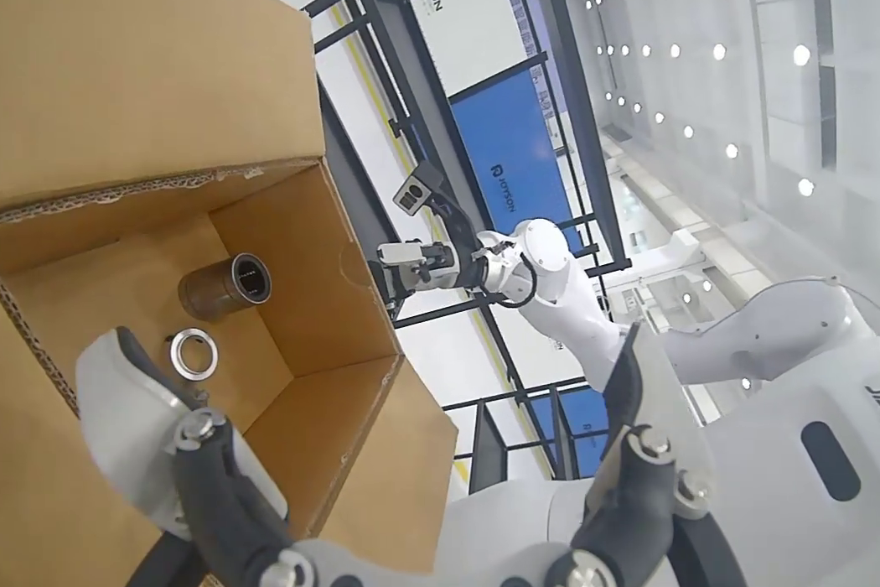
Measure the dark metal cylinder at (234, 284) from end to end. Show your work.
True size ≈ 8.6 cm
Edge pixels: (182, 304), (268, 272)
Size in the image = √((268 − 182)² + (304 − 272)²) = 92 px
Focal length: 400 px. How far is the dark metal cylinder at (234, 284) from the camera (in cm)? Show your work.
Depth = focal length × true size ÷ size in the image = 400 × 8.6 ÷ 92 = 37.4 cm
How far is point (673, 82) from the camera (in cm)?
498.9
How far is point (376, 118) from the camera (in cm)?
279.7
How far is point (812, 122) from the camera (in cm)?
364.7
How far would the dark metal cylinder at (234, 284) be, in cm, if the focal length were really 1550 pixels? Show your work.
Depth = focal length × true size ÷ size in the image = 1550 × 8.6 ÷ 92 = 144.9 cm
